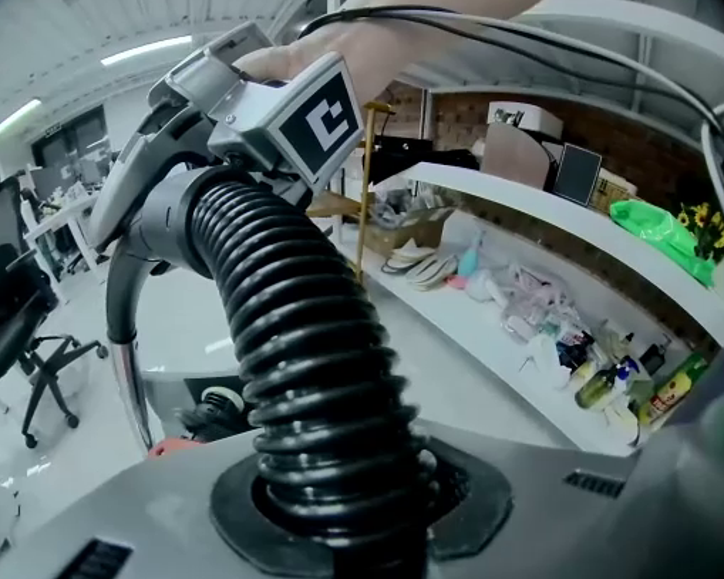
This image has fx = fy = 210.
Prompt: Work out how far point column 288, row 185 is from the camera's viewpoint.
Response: 13.1 cm

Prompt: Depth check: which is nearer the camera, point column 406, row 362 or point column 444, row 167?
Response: Point column 444, row 167

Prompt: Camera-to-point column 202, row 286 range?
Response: 111.9 cm

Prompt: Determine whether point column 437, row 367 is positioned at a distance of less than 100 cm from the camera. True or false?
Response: True

